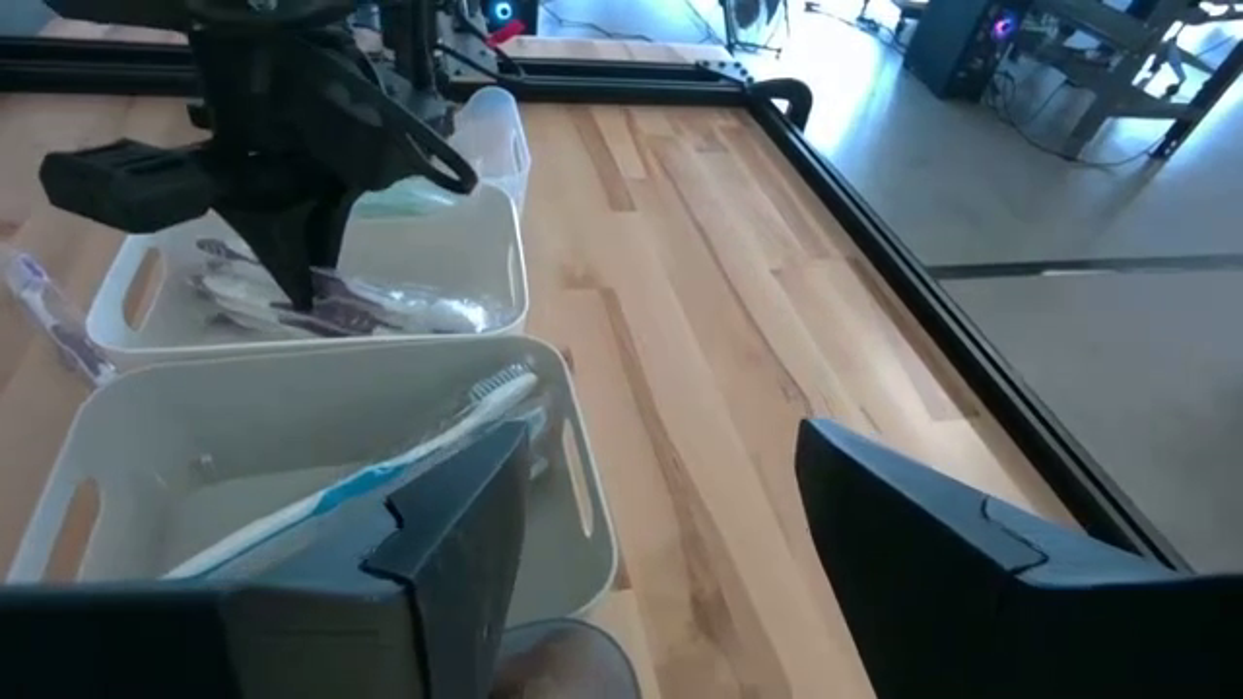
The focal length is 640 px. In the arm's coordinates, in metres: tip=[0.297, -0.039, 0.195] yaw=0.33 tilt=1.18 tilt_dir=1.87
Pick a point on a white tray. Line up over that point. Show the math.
White tray: at (317, 408)
Where the gripper would land: below the picture
Error right in the picture ≈ -0.141 m
Error up in the picture ≈ 0.131 m
Picture right, in the arm's axes = (cos(yaw), sin(yaw)) = (cos(0.33), sin(0.33)) = (0.946, 0.324)
Picture up, in the arm's axes = (-sin(yaw), cos(yaw)) = (-0.324, 0.946)
Move = error right × picture right + error up × picture up = -0.141 × (0.946, 0.324) + 0.131 × (-0.324, 0.946) = (-0.176, 0.078) m
New position = tip + move = (0.297, -0.039) + (-0.176, 0.078) = (0.121, 0.039) m
Distance to move = √((-0.176)² + 0.078²) = 0.193 m
Lined up before the move (within 0.02 m)? 0.193 ≥ 0.02, so no
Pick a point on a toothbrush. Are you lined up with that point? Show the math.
Toothbrush: at (498, 395)
Where the gripper would land: below the picture
Error right in the picture ≈ -0.055 m
Error up in the picture ≈ 0.127 m
Picture right, in the arm's axes = (cos(yaw), sin(yaw)) = (cos(0.33), sin(0.33)) = (0.946, 0.324)
Picture up, in the arm's axes = (-sin(yaw), cos(yaw)) = (-0.324, 0.946)
Move = error right × picture right + error up × picture up = -0.055 × (0.946, 0.324) + 0.127 × (-0.324, 0.946) = (-0.093, 0.102) m
New position = tip + move = (0.297, -0.039) + (-0.093, 0.102) = (0.204, 0.063) m
Distance to move = √((-0.093)² + 0.102²) = 0.138 m
Lined up (within 0.02 m)? 0.138 ≥ 0.02, so no
